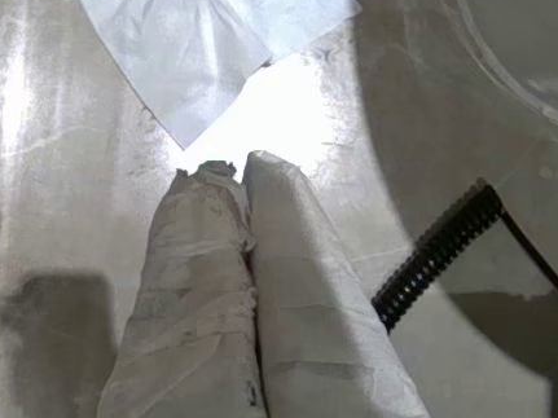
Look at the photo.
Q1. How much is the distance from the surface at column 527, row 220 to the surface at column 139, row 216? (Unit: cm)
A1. 27.1 centimeters.

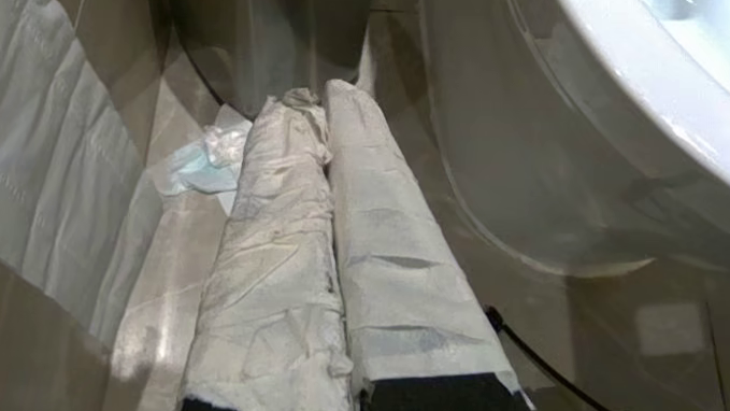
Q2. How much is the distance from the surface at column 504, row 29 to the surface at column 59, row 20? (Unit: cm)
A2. 37.3 centimeters.

